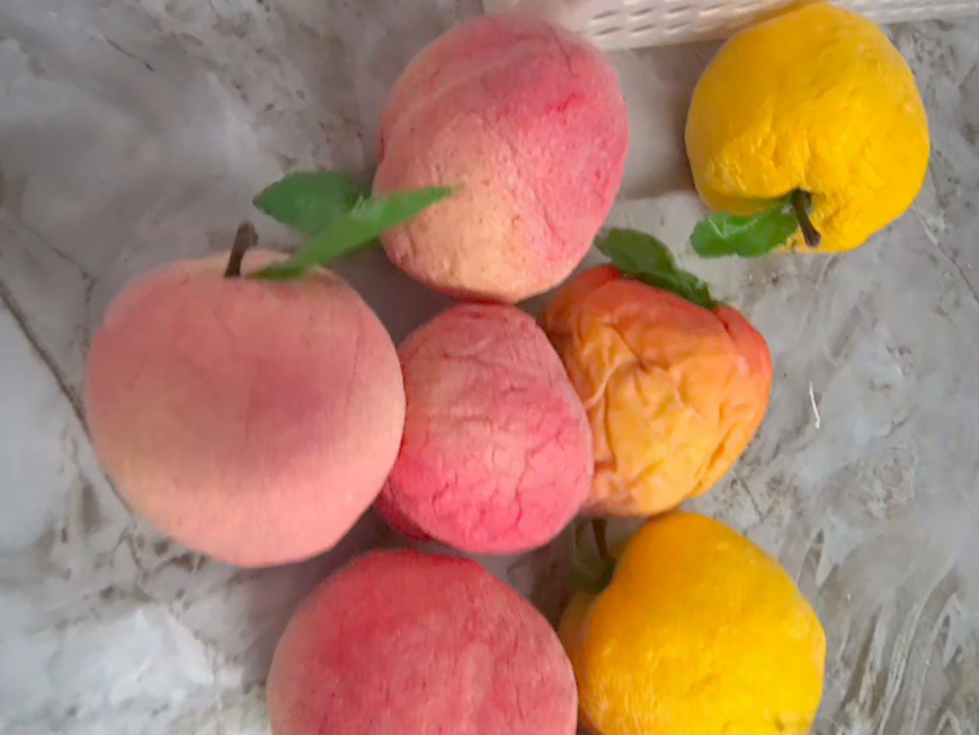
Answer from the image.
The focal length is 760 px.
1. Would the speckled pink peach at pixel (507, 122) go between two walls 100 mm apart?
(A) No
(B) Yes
(B) Yes
